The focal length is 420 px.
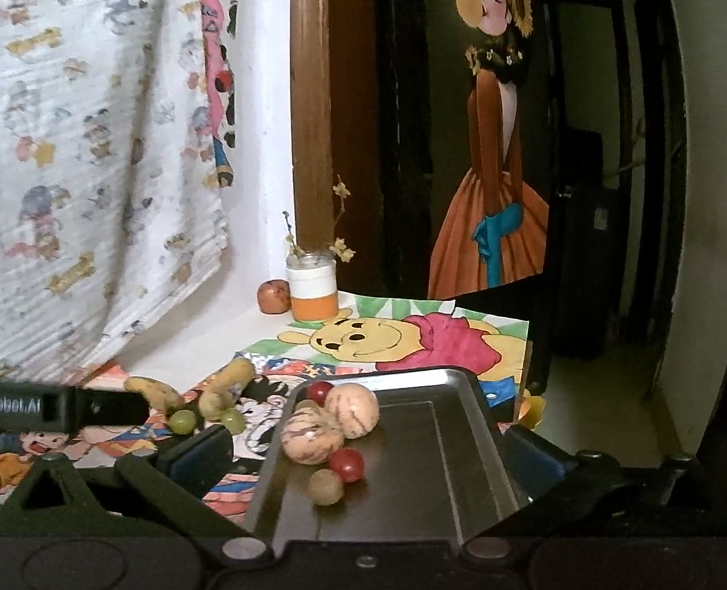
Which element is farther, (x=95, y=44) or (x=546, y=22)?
(x=546, y=22)

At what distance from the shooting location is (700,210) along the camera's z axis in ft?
3.481

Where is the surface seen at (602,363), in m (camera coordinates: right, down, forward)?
(1.206, 0.326, 1.839)

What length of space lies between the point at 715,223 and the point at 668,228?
1.068 m

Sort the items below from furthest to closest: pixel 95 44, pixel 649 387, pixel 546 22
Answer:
pixel 649 387
pixel 546 22
pixel 95 44

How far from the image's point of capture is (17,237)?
33.1 cm

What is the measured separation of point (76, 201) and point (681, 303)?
1.739 meters

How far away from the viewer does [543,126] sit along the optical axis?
122.8 cm

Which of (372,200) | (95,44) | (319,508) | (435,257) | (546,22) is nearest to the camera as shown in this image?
(319,508)

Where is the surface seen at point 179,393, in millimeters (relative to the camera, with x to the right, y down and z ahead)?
(-230, 119, 474)

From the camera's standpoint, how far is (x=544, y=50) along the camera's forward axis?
1.184 m

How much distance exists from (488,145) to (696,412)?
1026 mm

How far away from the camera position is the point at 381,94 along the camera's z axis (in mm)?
853

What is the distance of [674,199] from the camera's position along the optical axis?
1746mm

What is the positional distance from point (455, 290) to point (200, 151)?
0.759 m

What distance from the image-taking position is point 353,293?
835mm

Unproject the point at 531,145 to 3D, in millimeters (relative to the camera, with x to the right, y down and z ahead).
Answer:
(531, -487, 1203)

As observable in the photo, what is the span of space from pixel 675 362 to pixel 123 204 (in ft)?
5.541

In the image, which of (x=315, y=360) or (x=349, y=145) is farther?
(x=349, y=145)

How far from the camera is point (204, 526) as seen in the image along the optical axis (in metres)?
0.059

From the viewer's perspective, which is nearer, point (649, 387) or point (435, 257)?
point (435, 257)

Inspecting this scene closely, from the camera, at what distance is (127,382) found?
1.461 ft

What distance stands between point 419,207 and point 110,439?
81.1 cm
